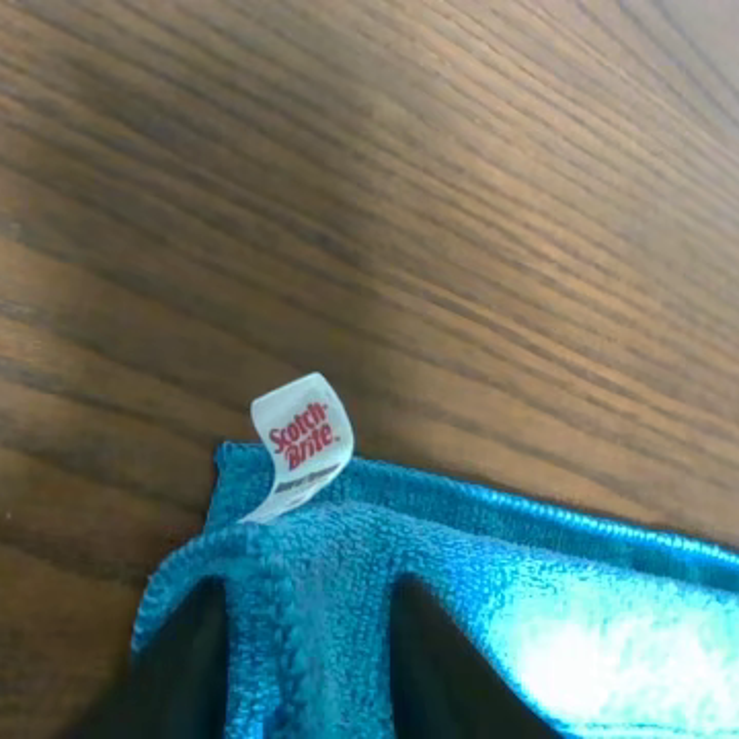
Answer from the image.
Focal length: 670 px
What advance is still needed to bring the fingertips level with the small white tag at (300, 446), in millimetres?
38
